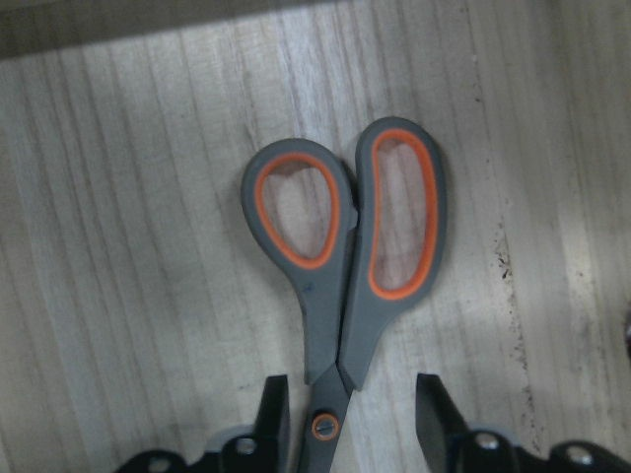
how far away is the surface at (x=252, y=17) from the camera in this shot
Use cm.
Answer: 17.1 cm
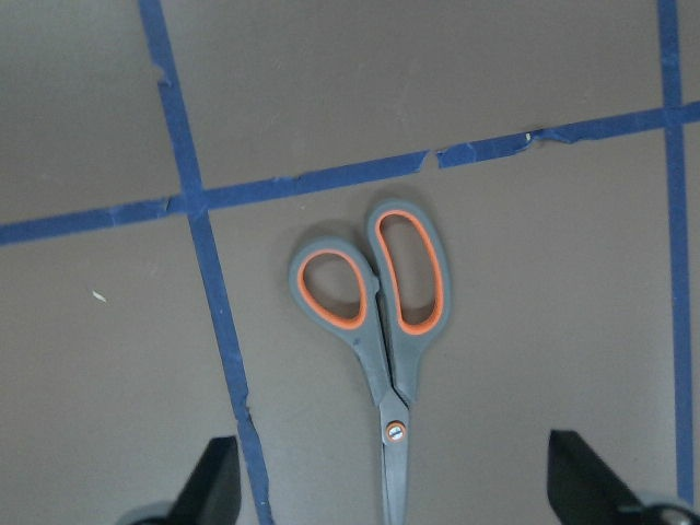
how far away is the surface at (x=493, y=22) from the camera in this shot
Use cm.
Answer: 23.8 cm
